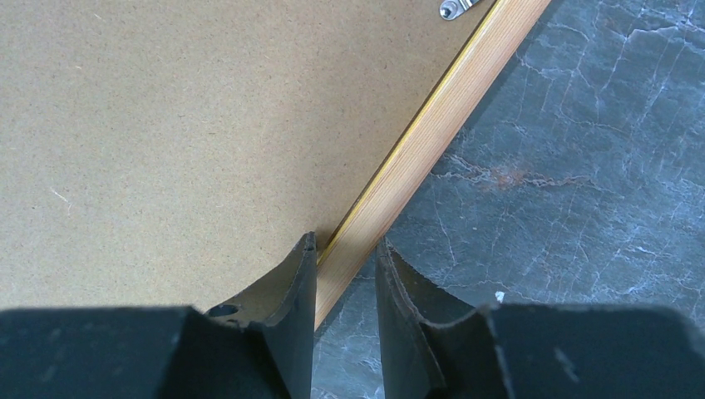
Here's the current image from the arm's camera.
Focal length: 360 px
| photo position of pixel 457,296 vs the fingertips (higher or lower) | Lower. |
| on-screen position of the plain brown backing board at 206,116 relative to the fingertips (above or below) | Above. |
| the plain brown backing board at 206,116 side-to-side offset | 2 in left. |
